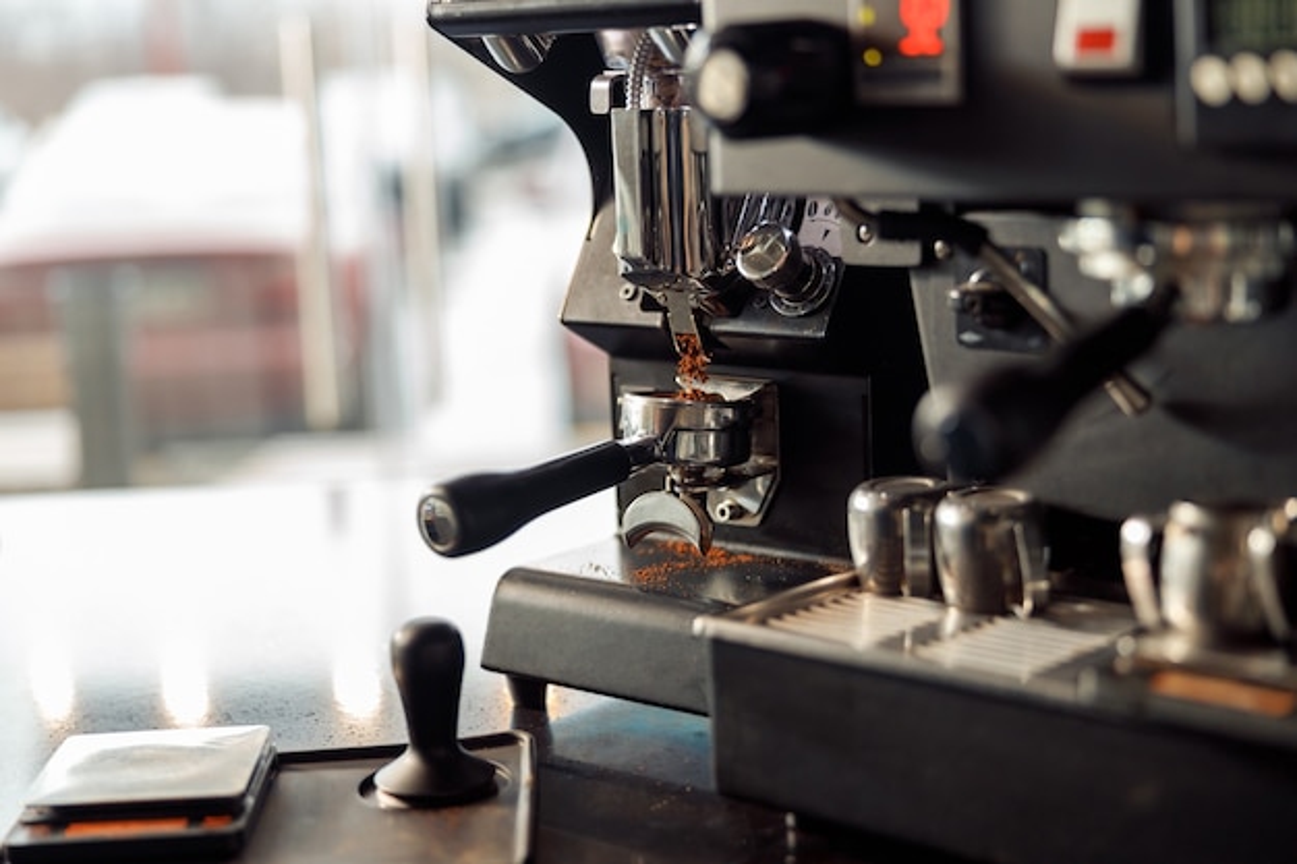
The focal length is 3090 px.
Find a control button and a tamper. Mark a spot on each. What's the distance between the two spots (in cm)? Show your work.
Control button: at (771, 77), depth: about 134.0 cm
Tamper: at (431, 722), depth: about 157.8 cm
Offset across the image: about 34.4 cm
Depth offset = 157.8 - 134.0 = 23.8 cm
Distance = sqrt(offset across the image^2 + depth offset^2) = sqrt(34.4^2 + 23.8^2) = 41.8 cm
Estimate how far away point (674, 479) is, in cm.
170.3
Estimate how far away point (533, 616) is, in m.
1.708
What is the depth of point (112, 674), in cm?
188.0
